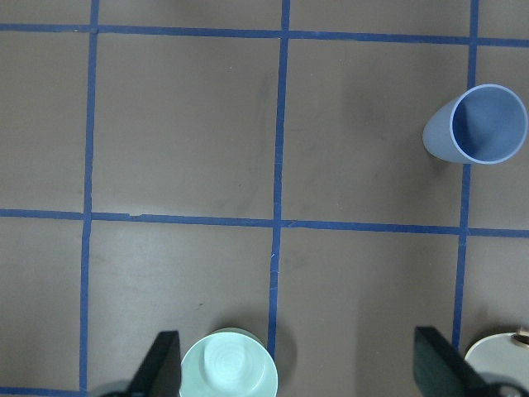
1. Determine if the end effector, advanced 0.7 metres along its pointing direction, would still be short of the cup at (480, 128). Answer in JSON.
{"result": false}
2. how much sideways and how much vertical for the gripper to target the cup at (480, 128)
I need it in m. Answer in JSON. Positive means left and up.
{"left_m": -0.238, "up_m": 0.111}
